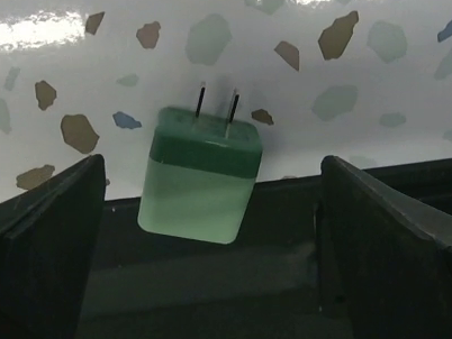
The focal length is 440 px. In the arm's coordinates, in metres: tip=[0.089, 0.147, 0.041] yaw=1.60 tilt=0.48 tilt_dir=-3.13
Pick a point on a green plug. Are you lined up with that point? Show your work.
Green plug: at (204, 162)
Going straight down, the gripper lands at: (212, 148)
Gap right in the picture ≈ -0.003 m
Gap up in the picture ≈ -0.006 m
Picture right, in the arm's axes = (cos(yaw), sin(yaw)) = (cos(1.60), sin(1.60)) = (-0.029, 1.000)
Picture up, in the arm's axes = (-sin(yaw), cos(yaw)) = (-1.000, -0.029)
Move = gap right · picture right + gap up · picture up = -0.003 · (-0.029, 1.000) + (-0.006) · (-1.000, -0.029) = (0.006, -0.003) m
Target = tip + move = (0.089, 0.147) + (0.006, -0.003) = (0.095, 0.144) m
Distance to move = √(0.006² + (-0.003)²) = 0.007 m
Lined up (within 0.02 m)? 0.007 < 0.02, so yes
